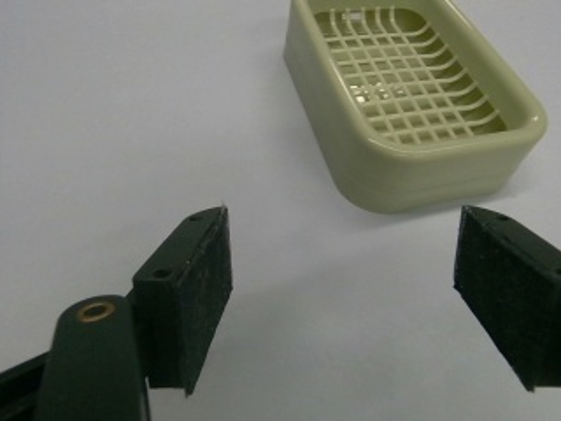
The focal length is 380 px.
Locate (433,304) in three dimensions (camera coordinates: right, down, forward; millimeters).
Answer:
(55, 34, 134)

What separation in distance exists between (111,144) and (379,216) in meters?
0.117

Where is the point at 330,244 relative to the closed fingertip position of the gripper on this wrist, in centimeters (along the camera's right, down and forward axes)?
(0.2, 0.7, 3.3)

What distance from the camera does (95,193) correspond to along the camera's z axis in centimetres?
15.1

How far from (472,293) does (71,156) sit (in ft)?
0.511

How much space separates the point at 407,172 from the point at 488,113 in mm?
63

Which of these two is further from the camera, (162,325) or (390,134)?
(390,134)

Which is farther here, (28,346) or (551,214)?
(551,214)

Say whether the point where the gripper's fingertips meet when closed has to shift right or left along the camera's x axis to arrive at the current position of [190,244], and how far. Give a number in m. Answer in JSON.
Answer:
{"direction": "left", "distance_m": 0.036}

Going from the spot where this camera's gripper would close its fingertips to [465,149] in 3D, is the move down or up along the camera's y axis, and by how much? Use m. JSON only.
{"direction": "up", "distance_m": 0.029}

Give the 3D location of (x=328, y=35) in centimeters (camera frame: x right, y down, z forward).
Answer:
(2.5, -9.1, 19.5)

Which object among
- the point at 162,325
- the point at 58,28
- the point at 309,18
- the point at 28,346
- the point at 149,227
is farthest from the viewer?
the point at 58,28

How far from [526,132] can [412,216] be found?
0.054 m

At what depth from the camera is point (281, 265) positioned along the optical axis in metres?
0.139

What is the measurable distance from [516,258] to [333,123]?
0.095 metres

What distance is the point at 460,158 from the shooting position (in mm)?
135

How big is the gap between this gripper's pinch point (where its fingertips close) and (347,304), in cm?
3.4

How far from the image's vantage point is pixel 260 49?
0.679ft

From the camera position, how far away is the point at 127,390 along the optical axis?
0.050 metres

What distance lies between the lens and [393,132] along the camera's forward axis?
0.512 feet

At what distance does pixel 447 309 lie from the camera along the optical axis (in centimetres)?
13.3

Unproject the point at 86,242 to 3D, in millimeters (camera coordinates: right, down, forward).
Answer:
(-69, 12, 140)

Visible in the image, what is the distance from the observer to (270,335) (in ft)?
0.410

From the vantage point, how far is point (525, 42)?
9.08 inches

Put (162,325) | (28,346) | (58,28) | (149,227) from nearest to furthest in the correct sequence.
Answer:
1. (162,325)
2. (28,346)
3. (149,227)
4. (58,28)

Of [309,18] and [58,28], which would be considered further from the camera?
[58,28]
